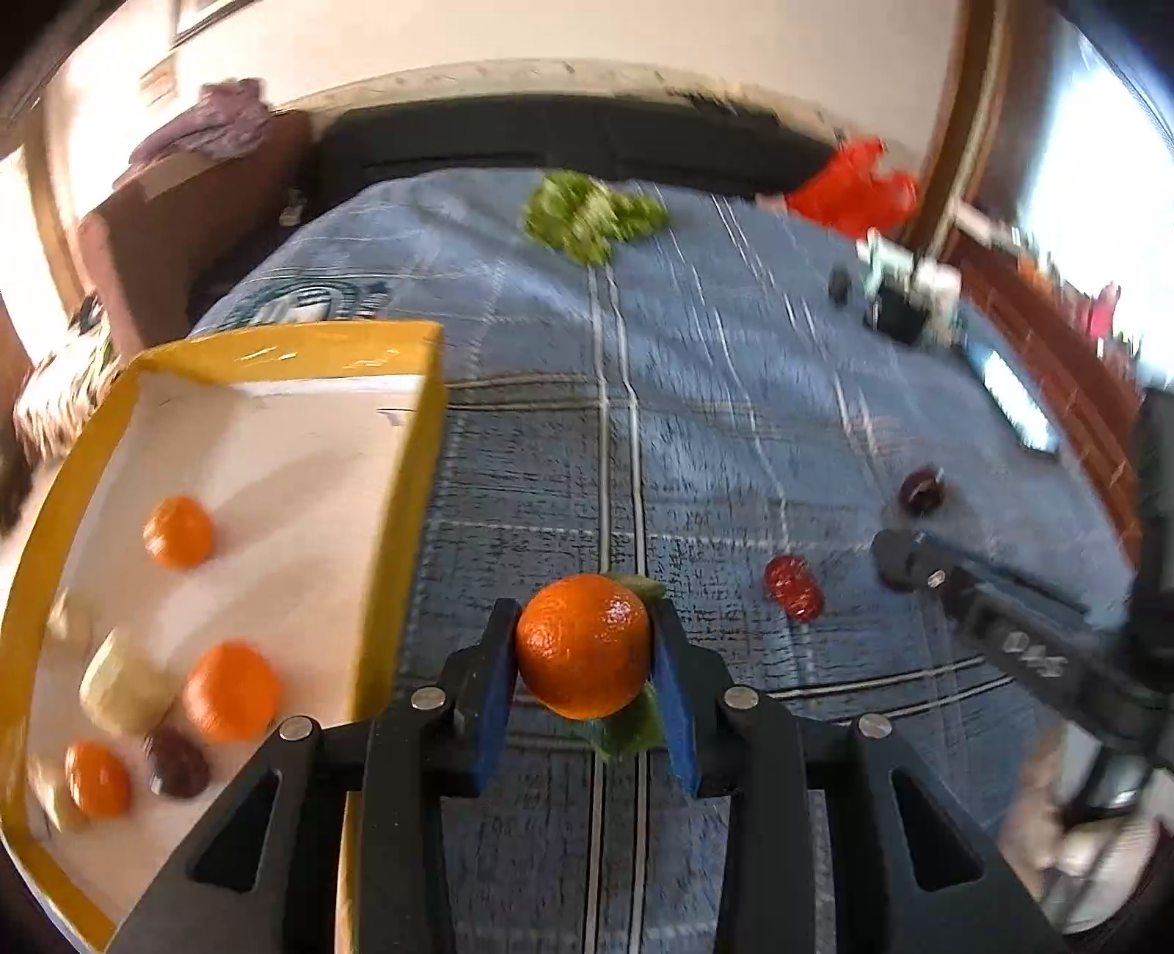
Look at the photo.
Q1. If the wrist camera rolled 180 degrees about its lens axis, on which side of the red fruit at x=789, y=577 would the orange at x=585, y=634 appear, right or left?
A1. Right.

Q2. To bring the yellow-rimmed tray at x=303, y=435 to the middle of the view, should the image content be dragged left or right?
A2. Right.

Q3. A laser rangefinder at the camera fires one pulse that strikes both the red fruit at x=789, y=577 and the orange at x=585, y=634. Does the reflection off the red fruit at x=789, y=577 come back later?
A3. Yes.

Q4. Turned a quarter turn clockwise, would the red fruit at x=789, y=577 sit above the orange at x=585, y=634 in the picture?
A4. No.

